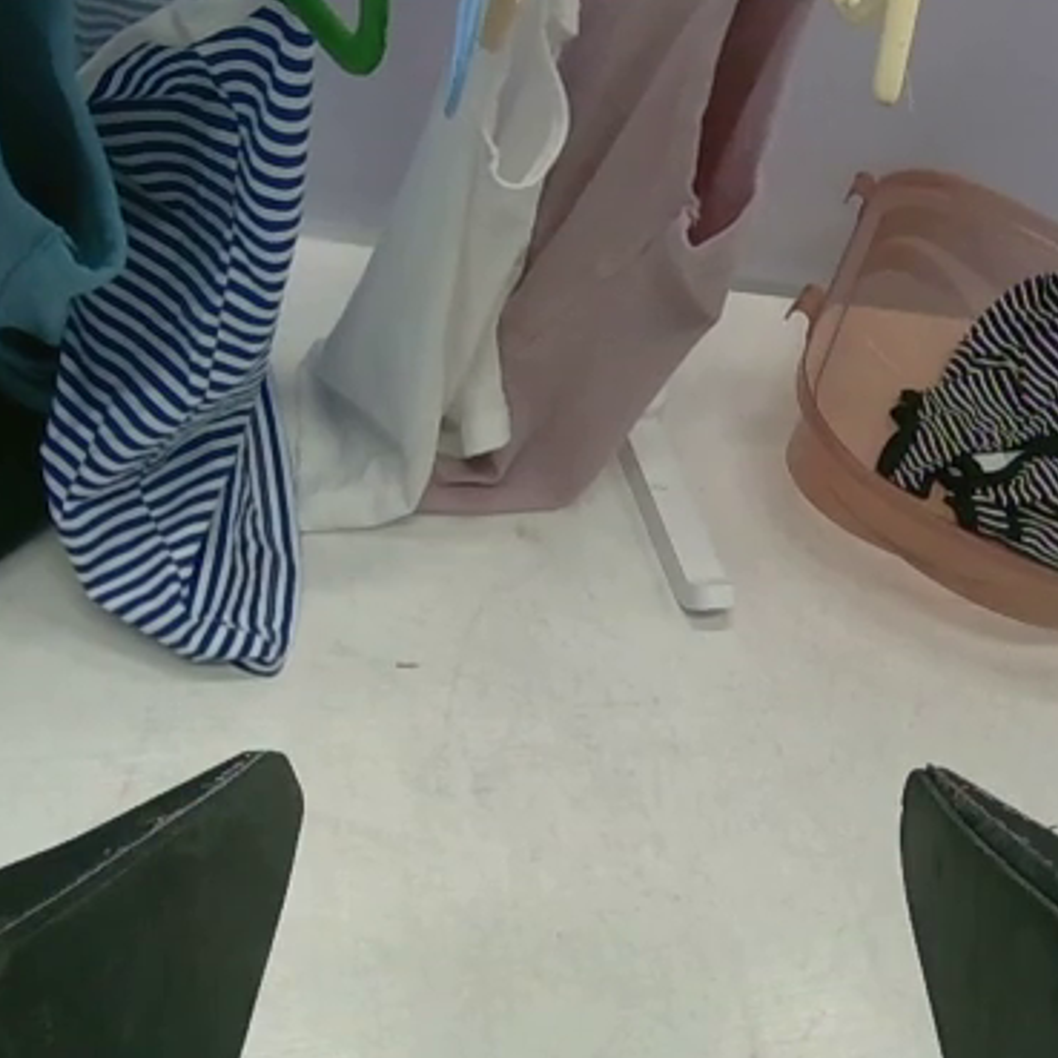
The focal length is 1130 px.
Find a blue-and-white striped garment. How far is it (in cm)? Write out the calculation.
Pixel: (164, 457)
Endpoints: (168, 643), (184, 47)
Span in pixels = √((184 − 168)² + (643 − 47)²) = 596 px
Physical span ≈ 26.9 cm
Distance = focal length × physical span ÷ span in pixels = 1130 × 26.9 ÷ 596 = 51.0 cm
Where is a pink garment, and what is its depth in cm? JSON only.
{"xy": [680, 55], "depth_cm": 47.2}
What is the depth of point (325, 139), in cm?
77.9
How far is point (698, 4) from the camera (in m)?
0.462
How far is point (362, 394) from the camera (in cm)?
62.5
